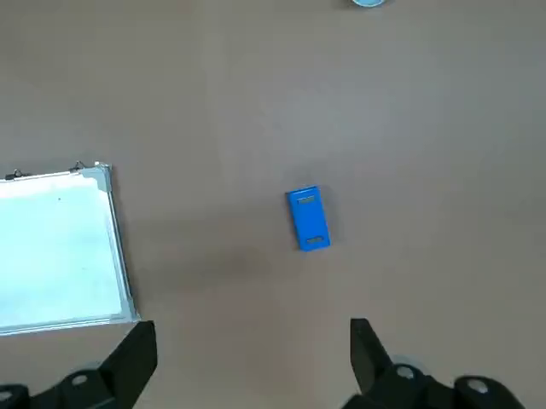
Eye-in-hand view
fingertip offset to the blue eraser: 5.8 cm to the right, 1.6 cm up, 41.7 cm forward
